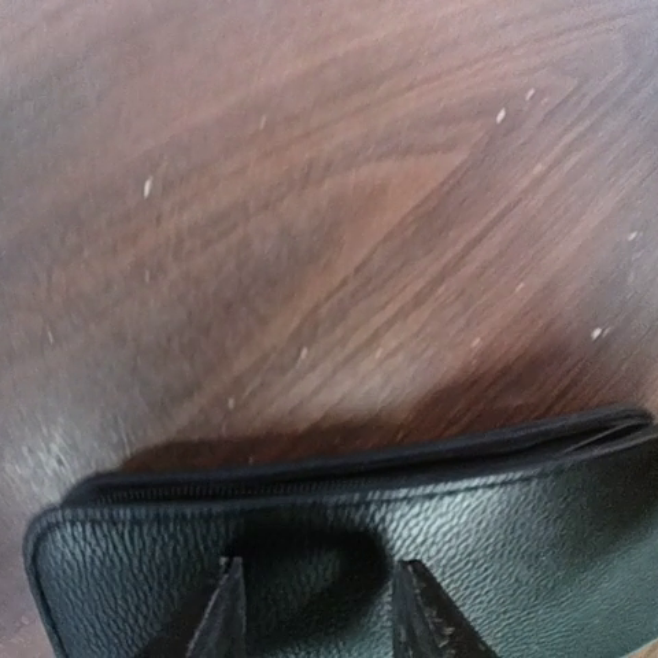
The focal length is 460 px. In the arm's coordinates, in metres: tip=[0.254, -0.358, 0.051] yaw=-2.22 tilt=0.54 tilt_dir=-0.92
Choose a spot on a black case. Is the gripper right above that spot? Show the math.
Black case: pixel (555, 527)
Where the gripper would land: (311, 564)
Offset right in the image: about 0.070 m
Offset up in the image: about 0.003 m
Image right, in the arm's axes = (cos(yaw), sin(yaw)) = (cos(-2.22), sin(-2.22)) = (-0.605, -0.797)
Image up, in the arm's axes = (-sin(yaw), cos(yaw)) = (0.797, -0.605)
Move = offset right * image right + offset up * image up = 0.070 * (-0.605, -0.797) + 0.003 * (0.797, -0.605) = (-0.040, -0.058) m
Goal = tip + move = (0.254, -0.358) + (-0.040, -0.058) = (0.214, -0.416) m
Length of the move = sqrt((-0.040)^2 + (-0.058)^2) = 0.070 m
Lined up (within 0.02 m)? 0.070 >= 0.02, so no
